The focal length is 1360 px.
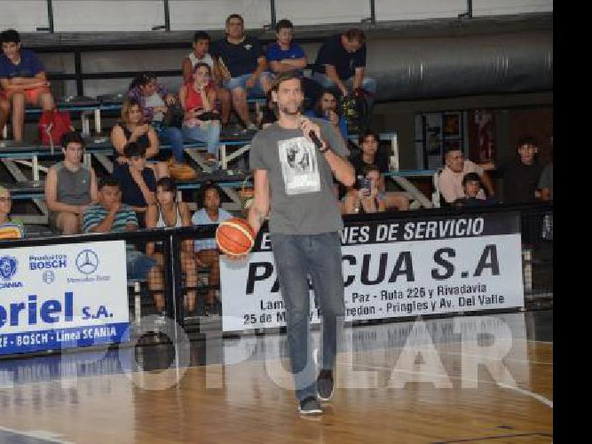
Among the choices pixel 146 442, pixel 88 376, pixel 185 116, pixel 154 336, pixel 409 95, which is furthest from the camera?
pixel 409 95

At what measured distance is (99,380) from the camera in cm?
1160

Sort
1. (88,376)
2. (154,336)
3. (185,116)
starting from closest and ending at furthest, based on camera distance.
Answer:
(88,376) → (154,336) → (185,116)

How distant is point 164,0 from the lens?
22009mm

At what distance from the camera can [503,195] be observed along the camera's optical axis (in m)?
21.7

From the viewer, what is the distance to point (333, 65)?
800 inches

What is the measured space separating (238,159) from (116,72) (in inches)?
93.5

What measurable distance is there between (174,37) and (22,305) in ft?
30.1

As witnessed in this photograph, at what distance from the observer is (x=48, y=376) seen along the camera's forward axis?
12.0 metres

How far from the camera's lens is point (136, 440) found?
855cm

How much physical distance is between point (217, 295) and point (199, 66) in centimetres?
549

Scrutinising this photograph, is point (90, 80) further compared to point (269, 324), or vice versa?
point (90, 80)

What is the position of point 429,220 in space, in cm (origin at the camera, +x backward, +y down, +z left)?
(-1526, -1, -148)

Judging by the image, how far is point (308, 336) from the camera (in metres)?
9.42

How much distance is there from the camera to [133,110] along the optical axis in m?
17.5

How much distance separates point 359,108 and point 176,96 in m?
2.73

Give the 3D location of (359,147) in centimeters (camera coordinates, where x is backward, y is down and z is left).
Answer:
(-1902, -103, -89)

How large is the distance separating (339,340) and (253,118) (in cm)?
792

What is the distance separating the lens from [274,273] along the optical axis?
47.8 feet

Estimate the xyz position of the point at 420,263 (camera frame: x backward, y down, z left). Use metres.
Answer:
(-15.17, 0.46, -1.37)

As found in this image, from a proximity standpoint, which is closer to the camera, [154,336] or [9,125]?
[154,336]

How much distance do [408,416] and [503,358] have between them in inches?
123

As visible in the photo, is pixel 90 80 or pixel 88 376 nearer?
pixel 88 376
